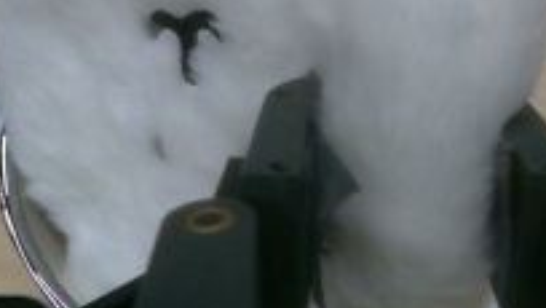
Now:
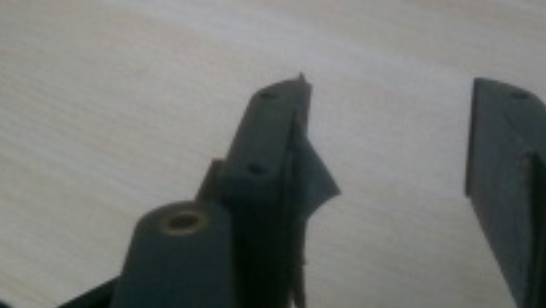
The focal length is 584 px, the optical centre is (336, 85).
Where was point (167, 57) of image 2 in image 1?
out of view
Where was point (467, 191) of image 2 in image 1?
out of view
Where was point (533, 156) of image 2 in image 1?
on the gripper
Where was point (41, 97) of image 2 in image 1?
out of view
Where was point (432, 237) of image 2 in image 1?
out of view
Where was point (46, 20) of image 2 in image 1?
out of view
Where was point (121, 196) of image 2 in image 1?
out of view
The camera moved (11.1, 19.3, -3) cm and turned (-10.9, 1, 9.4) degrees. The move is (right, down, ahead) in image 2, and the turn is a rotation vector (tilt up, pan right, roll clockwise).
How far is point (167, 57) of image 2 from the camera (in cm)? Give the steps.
In image 1: out of view, so can't triangulate
Depth by eye ≈ 17.6 cm
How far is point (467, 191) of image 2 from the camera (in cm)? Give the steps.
In image 1: out of view, so can't triangulate
Depth by eye ≈ 14.3 cm
